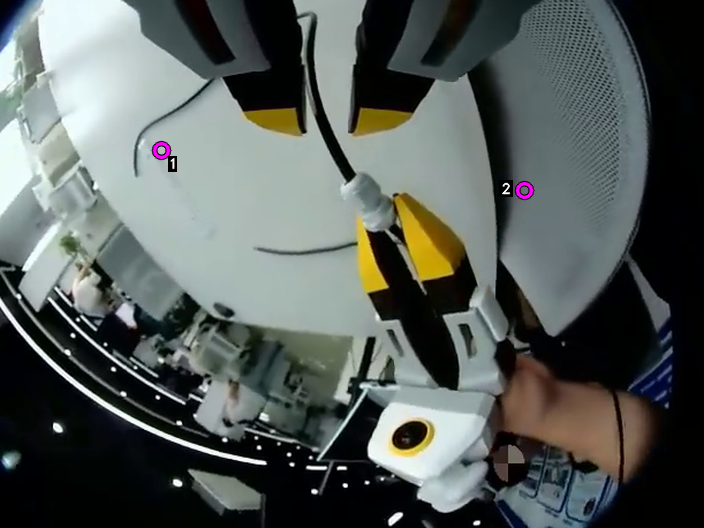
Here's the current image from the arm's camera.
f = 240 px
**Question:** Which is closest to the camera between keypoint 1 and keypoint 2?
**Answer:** Keypoint 2.

